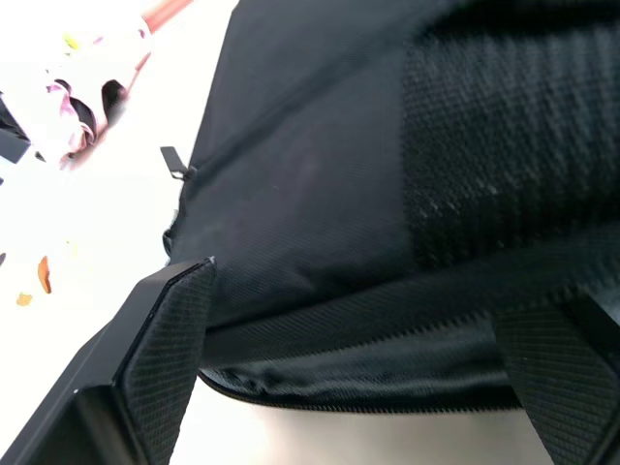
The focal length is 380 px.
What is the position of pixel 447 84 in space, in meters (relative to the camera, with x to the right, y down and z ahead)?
(0.025, -0.027, 0.069)

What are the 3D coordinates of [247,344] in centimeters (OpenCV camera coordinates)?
(-1.6, 2.8, 9.5)

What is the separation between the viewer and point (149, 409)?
6.3 centimetres

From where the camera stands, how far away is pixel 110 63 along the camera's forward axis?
1.402 feet

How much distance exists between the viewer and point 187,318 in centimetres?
7.9

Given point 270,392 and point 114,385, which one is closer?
point 114,385

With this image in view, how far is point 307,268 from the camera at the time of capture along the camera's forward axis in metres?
0.085

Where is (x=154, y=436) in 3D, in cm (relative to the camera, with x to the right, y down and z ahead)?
(-2.7, 3.5, 6.5)

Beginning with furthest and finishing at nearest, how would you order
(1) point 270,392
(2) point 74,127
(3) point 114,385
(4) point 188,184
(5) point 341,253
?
(2) point 74,127
(4) point 188,184
(1) point 270,392
(5) point 341,253
(3) point 114,385

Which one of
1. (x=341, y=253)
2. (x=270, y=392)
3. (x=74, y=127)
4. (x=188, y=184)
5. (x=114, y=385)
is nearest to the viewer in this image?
(x=114, y=385)

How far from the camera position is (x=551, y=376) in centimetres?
7.1

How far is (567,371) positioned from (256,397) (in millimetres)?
95

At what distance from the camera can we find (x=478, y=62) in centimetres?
6.8

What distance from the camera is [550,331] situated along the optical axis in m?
0.072

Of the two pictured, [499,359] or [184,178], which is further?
[184,178]

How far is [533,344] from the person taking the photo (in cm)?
7.6

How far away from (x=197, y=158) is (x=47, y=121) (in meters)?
0.299

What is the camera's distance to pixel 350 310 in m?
0.077

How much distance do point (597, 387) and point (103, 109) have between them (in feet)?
1.562

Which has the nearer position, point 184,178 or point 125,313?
point 125,313

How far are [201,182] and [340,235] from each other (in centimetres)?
11.8

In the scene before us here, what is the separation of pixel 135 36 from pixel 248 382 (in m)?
0.481
